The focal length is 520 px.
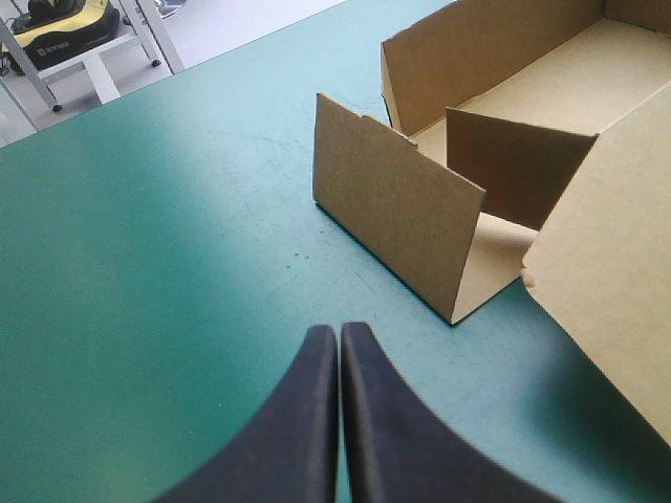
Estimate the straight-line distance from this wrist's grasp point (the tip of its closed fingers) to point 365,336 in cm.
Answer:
1.6

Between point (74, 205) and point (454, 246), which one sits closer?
point (454, 246)

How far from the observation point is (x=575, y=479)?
0.27 m

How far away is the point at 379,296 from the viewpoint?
0.38m

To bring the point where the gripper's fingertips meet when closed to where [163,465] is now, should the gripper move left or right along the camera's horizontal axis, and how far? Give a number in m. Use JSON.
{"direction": "left", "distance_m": 0.105}

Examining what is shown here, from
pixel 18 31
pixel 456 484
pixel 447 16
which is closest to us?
pixel 456 484

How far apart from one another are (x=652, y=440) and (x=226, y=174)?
1.341 feet

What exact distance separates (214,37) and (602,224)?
285.4cm

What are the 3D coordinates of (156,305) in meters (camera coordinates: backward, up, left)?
(-0.418, -0.064, 0.140)

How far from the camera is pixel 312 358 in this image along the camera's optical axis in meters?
0.10

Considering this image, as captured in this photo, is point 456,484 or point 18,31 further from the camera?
point 18,31

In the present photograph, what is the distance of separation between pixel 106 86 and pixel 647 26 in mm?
2246

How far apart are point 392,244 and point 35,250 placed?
1.167 feet

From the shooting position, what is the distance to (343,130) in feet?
1.26

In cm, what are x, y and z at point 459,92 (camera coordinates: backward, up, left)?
(-50.2, 12.9, -12.4)

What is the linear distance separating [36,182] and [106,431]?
365 millimetres

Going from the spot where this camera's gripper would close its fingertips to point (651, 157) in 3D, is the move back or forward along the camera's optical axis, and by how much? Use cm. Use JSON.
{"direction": "forward", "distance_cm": 11.8}

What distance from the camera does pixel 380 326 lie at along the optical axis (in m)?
0.36

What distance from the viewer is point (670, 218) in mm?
229

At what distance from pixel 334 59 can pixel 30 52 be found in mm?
2851

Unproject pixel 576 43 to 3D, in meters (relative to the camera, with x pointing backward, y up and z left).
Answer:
(-0.548, 0.191, -0.256)

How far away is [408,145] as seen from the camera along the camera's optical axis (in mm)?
325

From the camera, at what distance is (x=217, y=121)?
61.0cm

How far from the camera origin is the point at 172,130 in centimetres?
61.8

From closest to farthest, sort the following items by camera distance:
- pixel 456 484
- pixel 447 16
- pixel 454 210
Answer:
pixel 456 484
pixel 454 210
pixel 447 16

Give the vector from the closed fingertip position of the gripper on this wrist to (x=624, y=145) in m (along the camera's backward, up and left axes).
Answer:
(-0.127, 0.070, -0.137)

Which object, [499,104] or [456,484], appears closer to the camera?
[456,484]
